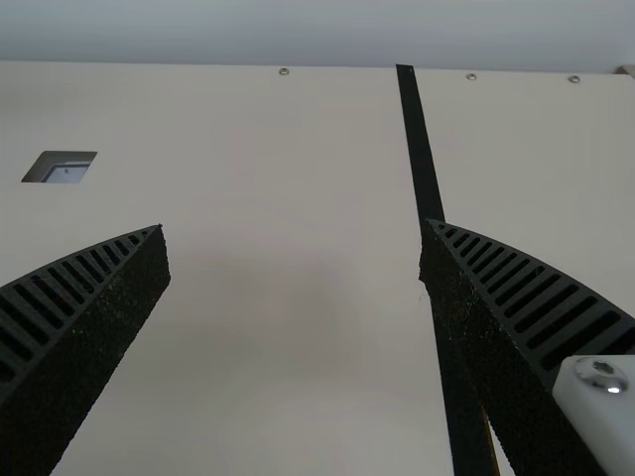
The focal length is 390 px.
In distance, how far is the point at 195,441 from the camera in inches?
9.47

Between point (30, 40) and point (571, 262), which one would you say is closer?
point (571, 262)

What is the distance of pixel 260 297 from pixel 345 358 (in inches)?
3.17

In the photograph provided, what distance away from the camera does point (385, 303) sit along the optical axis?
0.301 m

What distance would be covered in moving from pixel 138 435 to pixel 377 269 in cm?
20.5

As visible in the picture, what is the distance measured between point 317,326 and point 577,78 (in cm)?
48.3

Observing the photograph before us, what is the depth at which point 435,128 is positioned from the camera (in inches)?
17.08

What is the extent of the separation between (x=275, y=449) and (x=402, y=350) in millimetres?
107

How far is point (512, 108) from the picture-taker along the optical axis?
0.459 metres

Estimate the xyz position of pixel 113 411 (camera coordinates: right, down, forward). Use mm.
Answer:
(-134, 114, 252)

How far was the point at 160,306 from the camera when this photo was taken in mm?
299

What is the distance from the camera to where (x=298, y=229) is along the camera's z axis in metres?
0.346

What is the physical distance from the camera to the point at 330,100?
0.469 meters

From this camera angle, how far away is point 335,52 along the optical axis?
0.550 m

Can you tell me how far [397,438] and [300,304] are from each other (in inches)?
4.48

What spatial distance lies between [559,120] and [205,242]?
41.5 cm

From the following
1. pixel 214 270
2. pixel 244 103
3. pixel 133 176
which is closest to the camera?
pixel 214 270

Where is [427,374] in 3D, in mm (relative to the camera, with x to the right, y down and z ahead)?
(75, 94, 267)

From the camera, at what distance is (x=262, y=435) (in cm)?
24.3

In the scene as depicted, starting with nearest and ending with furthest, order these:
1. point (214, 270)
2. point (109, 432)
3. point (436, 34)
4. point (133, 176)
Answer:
point (109, 432), point (214, 270), point (133, 176), point (436, 34)

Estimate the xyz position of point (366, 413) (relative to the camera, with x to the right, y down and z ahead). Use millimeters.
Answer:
(31, 113, 251)

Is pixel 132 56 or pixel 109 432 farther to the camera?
pixel 132 56
